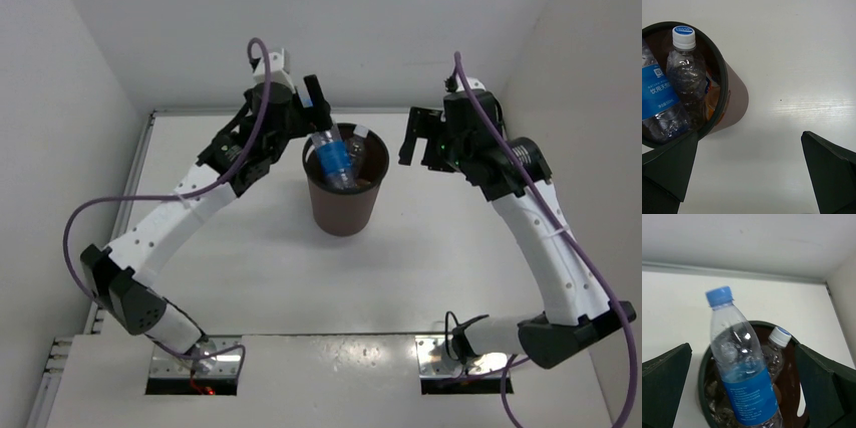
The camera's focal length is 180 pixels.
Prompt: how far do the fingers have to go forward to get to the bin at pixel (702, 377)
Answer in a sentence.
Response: Looking down the gripper's axis, the fingertips are behind the bin at pixel (702, 377) by 2.7 cm.

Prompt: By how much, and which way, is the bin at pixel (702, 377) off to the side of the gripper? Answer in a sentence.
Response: I need to move sideways to line up with the bin at pixel (702, 377), and the move is 6.0 cm to the left.

